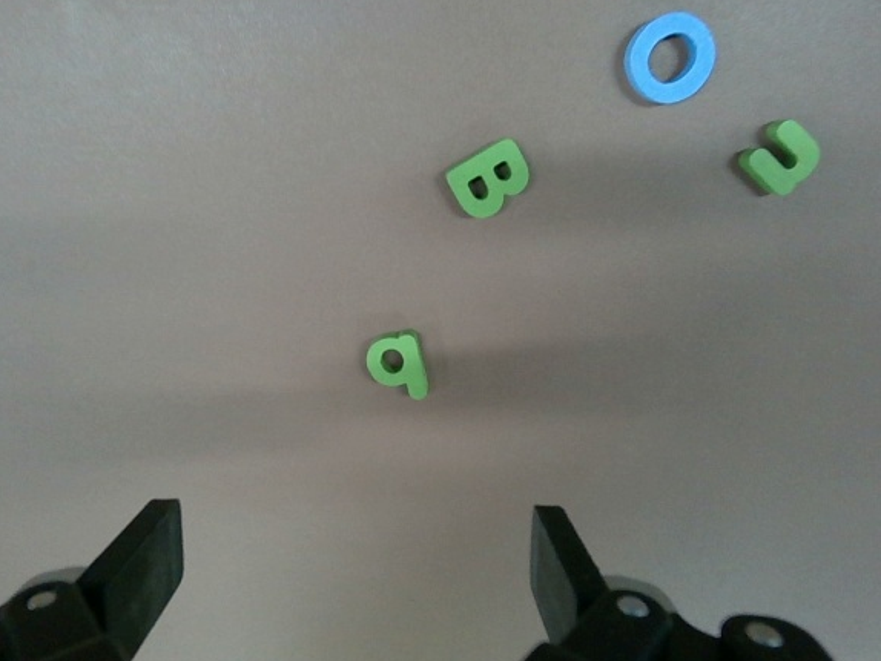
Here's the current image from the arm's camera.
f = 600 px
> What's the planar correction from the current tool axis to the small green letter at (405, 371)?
right 1.5 cm; up 2.4 cm
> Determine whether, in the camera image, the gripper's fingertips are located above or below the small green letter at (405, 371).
below
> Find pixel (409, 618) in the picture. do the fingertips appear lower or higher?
higher
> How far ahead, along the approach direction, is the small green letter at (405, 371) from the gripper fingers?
11.0 cm
